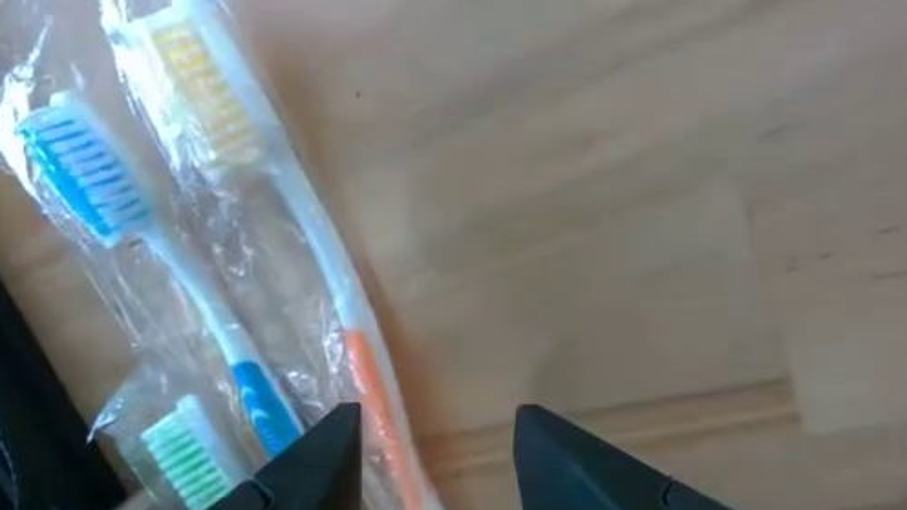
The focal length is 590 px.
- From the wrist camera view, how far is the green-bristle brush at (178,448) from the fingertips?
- Around 66 millimeters to the green-bristle brush at (178,448).
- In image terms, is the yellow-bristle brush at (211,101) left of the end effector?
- Yes
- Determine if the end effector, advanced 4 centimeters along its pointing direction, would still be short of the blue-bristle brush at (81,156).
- No
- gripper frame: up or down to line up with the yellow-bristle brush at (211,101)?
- The gripper should go up.
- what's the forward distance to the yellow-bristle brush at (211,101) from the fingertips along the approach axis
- The yellow-bristle brush at (211,101) is 20 millimeters ahead.
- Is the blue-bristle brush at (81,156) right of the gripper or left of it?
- My answer: left.
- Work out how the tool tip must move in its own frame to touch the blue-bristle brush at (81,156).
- The gripper should go 69 millimeters left, 49 millimeters up and 23 millimeters forward.
